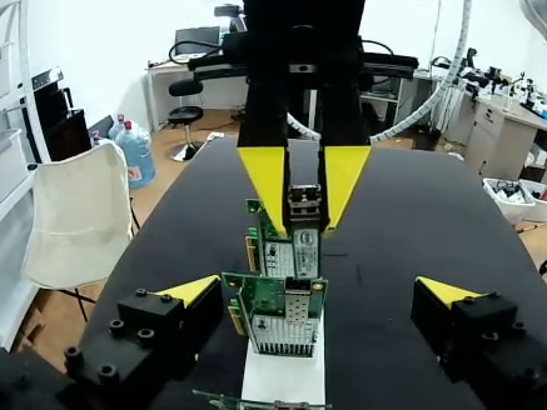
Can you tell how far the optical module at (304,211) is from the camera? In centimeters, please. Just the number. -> 11.2
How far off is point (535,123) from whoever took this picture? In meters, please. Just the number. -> 1.111
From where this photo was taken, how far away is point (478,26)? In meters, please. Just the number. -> 1.724
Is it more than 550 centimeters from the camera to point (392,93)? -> no
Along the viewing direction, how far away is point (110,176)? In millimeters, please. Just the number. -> 956
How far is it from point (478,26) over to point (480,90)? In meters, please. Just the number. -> 1.301
